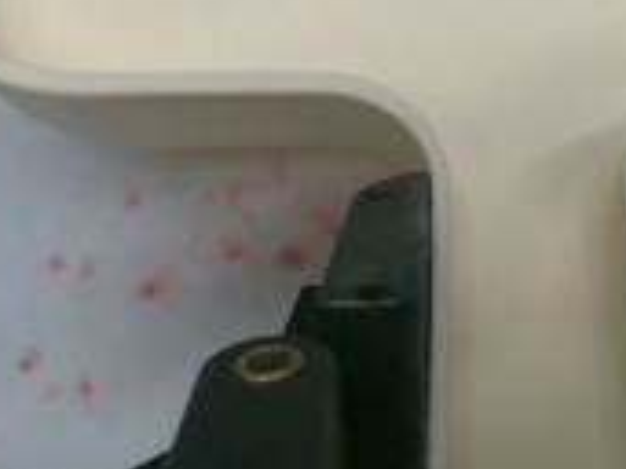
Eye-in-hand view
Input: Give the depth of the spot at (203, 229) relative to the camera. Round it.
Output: Its depth is about 15 cm.
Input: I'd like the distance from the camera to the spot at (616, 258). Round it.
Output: About 10 cm.
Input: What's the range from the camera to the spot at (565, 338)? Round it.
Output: 11 cm or so.
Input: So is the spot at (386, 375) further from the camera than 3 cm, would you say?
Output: Yep.
